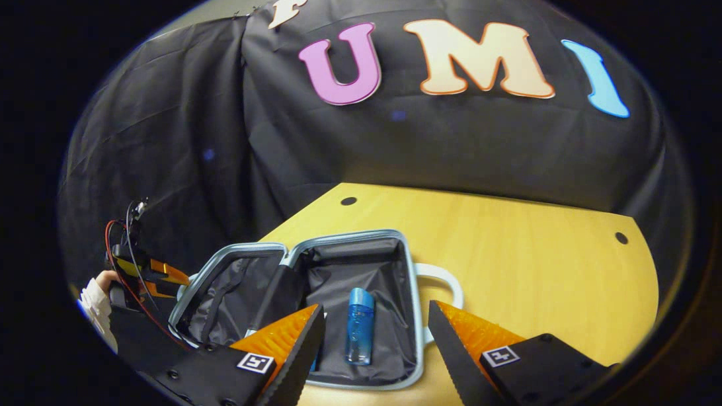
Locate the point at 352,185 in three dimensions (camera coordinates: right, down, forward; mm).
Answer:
(-34, -82, 861)

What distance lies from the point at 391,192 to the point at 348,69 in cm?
50.1

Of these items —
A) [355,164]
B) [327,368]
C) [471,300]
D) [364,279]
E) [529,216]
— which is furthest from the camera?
[355,164]

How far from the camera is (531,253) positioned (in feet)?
1.083

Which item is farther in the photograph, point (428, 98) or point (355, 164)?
point (355, 164)

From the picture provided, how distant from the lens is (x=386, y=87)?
53.8cm

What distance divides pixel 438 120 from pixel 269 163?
29.88 inches

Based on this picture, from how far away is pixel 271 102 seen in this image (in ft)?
2.502

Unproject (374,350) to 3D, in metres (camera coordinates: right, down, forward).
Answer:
(0.016, 0.241, 0.236)

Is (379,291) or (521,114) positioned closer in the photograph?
(379,291)

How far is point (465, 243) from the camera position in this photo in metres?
0.420

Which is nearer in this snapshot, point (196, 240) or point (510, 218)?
point (510, 218)

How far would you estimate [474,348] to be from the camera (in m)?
0.068

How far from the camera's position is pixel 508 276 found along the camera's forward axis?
1.001 ft

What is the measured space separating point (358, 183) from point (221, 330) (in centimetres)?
72.0

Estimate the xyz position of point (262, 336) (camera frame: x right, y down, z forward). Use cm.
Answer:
(-5.9, 8.5, 8.8)

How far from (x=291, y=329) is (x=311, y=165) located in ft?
2.791

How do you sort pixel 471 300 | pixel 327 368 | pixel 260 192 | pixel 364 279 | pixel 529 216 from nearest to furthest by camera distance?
1. pixel 327 368
2. pixel 471 300
3. pixel 364 279
4. pixel 529 216
5. pixel 260 192

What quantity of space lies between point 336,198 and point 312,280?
1.435 feet

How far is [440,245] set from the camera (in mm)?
438

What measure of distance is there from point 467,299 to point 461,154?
1.461 ft

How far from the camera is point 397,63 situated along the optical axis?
0.476 metres

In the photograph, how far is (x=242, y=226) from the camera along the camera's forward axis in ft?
3.257
